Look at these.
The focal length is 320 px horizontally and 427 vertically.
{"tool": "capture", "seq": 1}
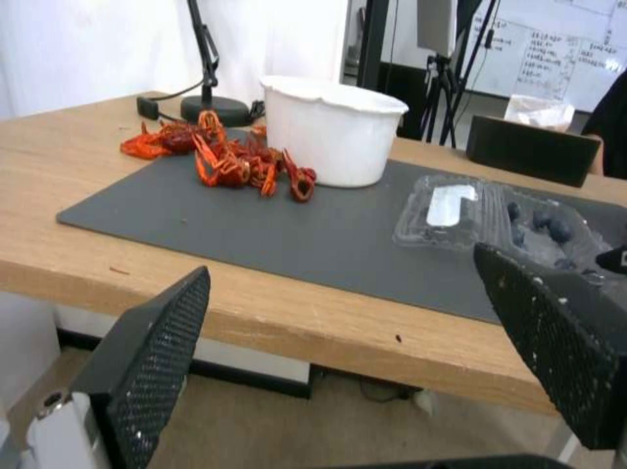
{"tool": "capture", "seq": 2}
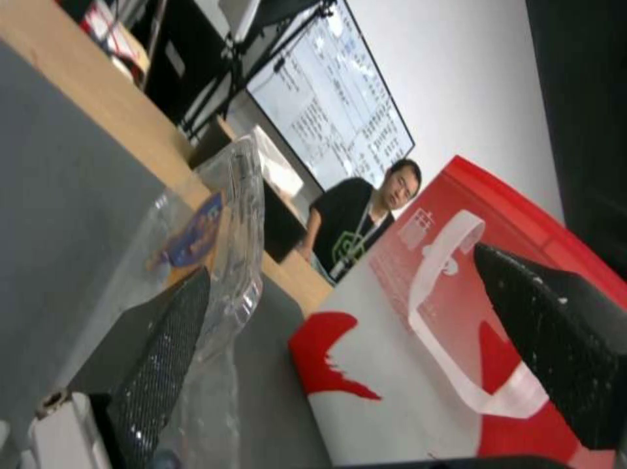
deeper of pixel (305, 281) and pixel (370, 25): pixel (370, 25)
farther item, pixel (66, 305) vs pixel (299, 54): pixel (299, 54)
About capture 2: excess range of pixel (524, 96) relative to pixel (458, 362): 2913 millimetres
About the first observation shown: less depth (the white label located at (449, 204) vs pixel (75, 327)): the white label located at (449, 204)
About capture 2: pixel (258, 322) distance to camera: 410 millimetres
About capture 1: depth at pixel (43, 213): 301 millimetres
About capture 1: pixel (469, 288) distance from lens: 295 millimetres
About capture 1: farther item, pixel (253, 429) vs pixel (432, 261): pixel (253, 429)
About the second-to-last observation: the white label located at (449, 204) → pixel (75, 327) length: 1392 millimetres
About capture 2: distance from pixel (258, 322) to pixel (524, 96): 3751 millimetres
